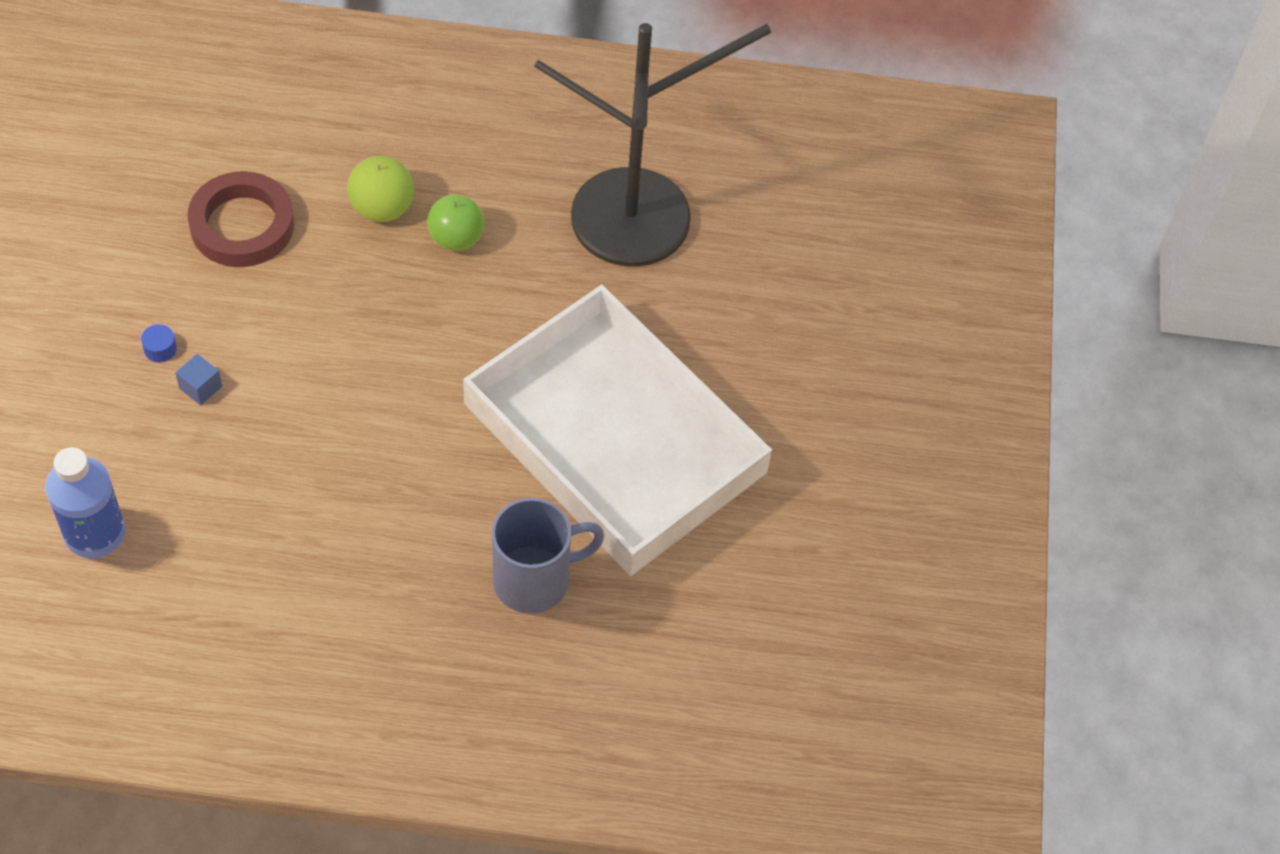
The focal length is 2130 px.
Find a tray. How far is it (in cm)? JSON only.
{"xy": [616, 428], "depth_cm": 221.7}
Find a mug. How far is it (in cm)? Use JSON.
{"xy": [534, 544], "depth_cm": 213.4}
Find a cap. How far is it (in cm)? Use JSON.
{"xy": [159, 343], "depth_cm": 222.1}
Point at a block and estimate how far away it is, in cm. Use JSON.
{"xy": [198, 379], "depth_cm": 218.9}
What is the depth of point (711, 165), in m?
2.41
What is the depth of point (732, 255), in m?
2.35
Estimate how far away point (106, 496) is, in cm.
204.4
